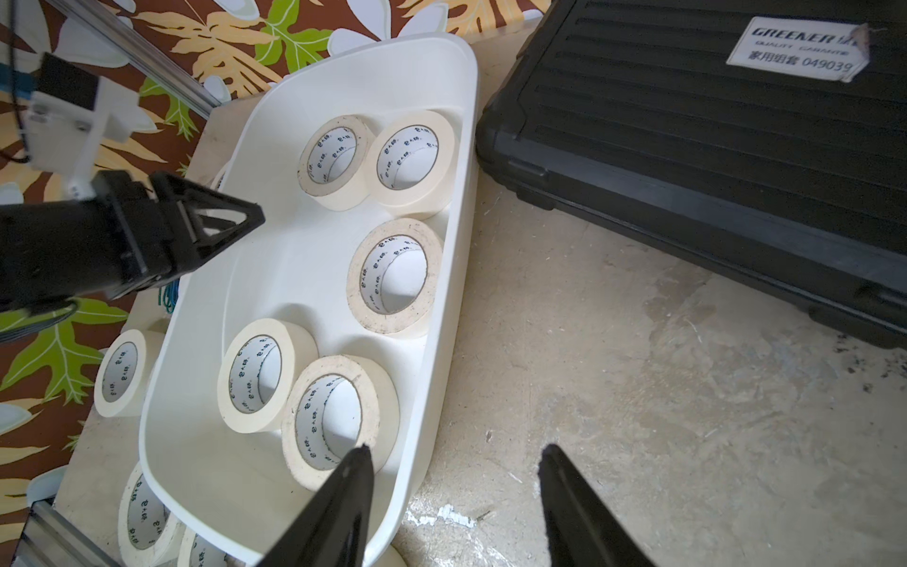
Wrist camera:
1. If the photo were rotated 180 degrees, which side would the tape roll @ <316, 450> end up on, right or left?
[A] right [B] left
A
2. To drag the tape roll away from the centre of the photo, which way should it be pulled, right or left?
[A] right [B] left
B
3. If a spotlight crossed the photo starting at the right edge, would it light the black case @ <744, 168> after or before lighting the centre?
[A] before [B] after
A
